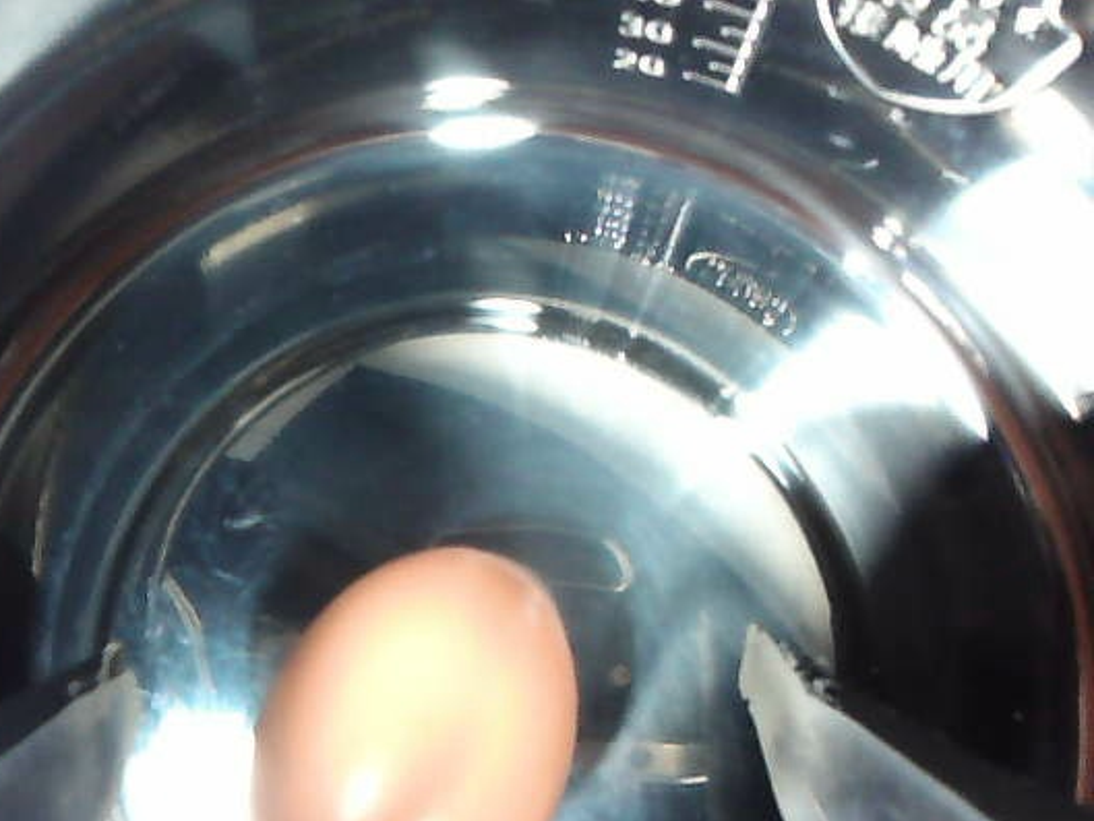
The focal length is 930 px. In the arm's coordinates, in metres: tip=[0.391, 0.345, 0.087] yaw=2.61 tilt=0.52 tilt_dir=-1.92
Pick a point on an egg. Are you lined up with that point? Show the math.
Egg: at (414, 745)
Going straight down, the gripper lands at: (448, 671)
Error right in the image ≈ -0.001 m
Error up in the image ≈ -0.008 m
Image right, in the arm's axes = (cos(yaw), sin(yaw)) = (cos(2.61), sin(2.61)) = (-0.862, 0.507)
Image up, in the arm's axes = (-sin(yaw), cos(yaw)) = (-0.507, -0.862)
Move = error right × image right + error up × image up = -0.001 × (-0.862, 0.507) + (-0.008) × (-0.507, -0.862) = (0.005, 0.006) m
Goal = tip + move = (0.391, 0.345) + (0.005, 0.006) = (0.396, 0.351) m
Length of the move = √(0.005² + 0.006²) = 0.008 m
Lined up (within 0.02 m)? 0.008 < 0.02, so yes
